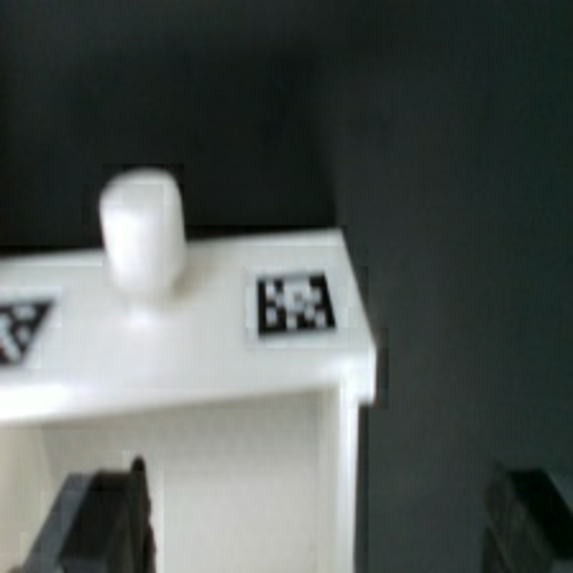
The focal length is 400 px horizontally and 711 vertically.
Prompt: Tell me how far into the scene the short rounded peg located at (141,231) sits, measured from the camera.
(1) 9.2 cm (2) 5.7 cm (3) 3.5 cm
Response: (1) 9.2 cm

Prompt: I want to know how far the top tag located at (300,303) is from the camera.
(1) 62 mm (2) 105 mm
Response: (2) 105 mm

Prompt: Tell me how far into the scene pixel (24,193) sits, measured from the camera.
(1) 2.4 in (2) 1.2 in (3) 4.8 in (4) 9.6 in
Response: (3) 4.8 in

